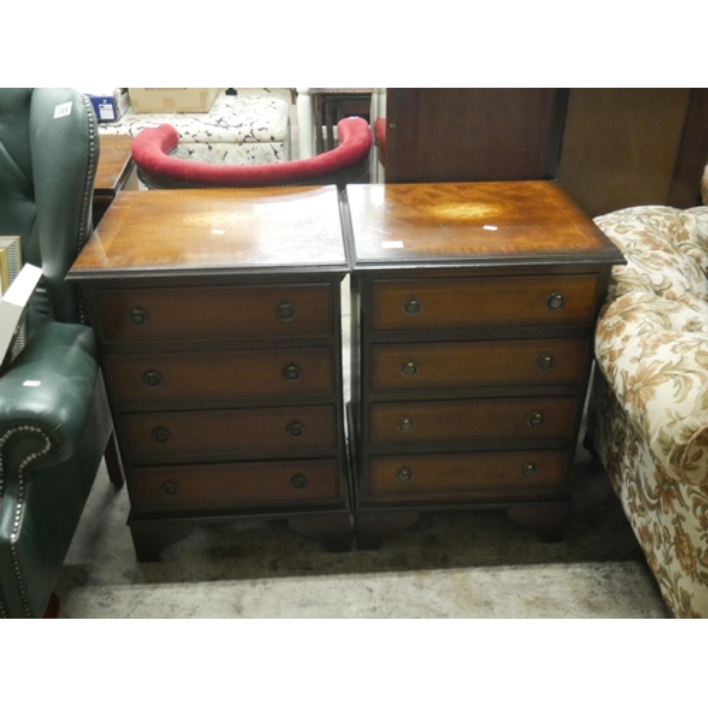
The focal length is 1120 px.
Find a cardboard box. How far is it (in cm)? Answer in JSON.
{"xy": [173, 101], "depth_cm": 450.3}
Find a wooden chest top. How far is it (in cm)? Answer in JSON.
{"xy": [472, 224], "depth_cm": 242.9}
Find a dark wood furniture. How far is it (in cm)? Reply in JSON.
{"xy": [223, 357], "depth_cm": 239.2}
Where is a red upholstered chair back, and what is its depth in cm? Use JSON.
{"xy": [251, 174], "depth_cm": 287.6}
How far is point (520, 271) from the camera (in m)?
2.311
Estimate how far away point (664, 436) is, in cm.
203.0
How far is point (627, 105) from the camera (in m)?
2.656
